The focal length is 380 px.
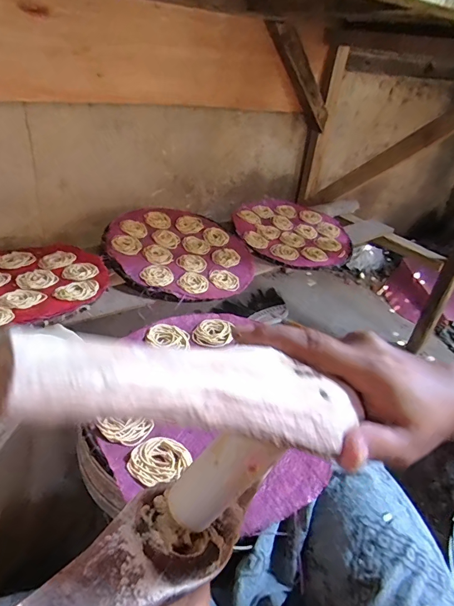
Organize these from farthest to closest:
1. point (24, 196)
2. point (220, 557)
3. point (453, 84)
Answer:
point (453, 84), point (24, 196), point (220, 557)

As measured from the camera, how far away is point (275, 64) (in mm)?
1074

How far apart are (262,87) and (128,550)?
47.38 inches

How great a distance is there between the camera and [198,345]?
2.068 feet

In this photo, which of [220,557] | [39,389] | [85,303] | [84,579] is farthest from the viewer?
[85,303]

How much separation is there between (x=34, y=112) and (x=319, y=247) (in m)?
0.796

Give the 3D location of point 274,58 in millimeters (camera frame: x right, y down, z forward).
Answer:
(133, -682, 1058)

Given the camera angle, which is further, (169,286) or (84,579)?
(169,286)

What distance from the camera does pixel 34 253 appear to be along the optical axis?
2.640 ft

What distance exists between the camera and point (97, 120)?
96.9 centimetres

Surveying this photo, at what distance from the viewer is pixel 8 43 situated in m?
0.765

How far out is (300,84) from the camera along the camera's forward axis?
1157 mm

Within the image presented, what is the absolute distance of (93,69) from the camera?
868mm

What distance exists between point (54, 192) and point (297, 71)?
2.549ft

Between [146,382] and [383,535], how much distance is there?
47.6 centimetres

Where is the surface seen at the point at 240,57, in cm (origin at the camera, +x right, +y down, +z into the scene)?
(3.6, -64.1, 99.0)

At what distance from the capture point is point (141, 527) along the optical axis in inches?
8.47

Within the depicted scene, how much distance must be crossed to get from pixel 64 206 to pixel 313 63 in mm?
822

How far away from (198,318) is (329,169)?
1.066m

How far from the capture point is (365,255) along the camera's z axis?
5.488ft

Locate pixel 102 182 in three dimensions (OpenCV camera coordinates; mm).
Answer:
(-355, -341, 1080)

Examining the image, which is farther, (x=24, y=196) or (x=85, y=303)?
(x=24, y=196)

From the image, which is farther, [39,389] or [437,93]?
[437,93]
